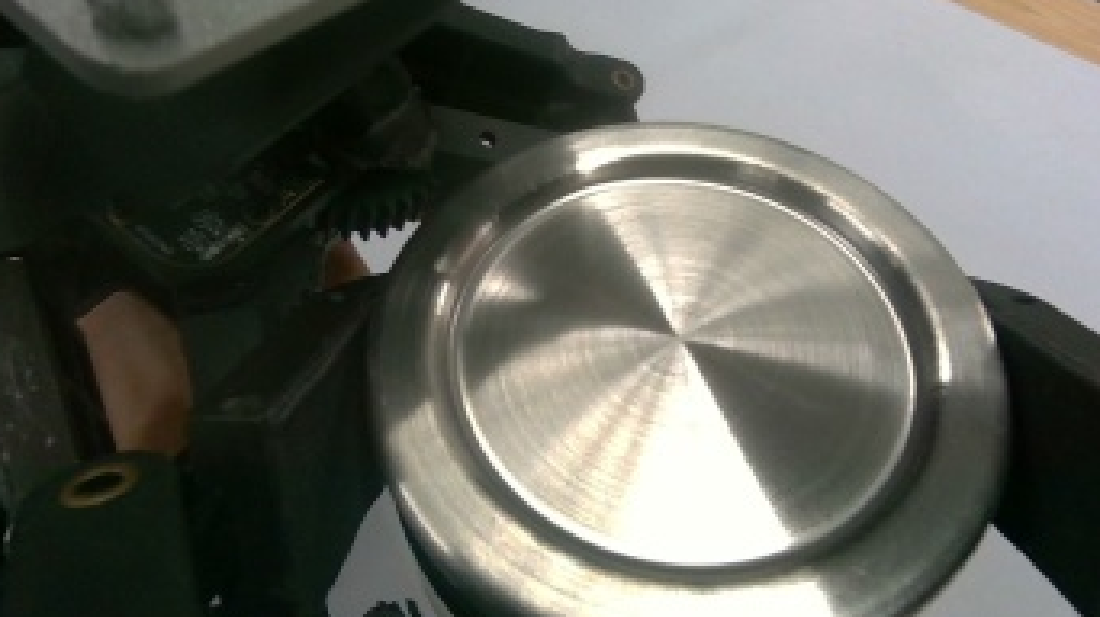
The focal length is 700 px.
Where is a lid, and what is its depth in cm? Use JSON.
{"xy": [689, 390], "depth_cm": 7.2}
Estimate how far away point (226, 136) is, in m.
0.074
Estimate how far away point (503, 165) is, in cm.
8.5
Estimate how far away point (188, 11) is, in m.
0.049
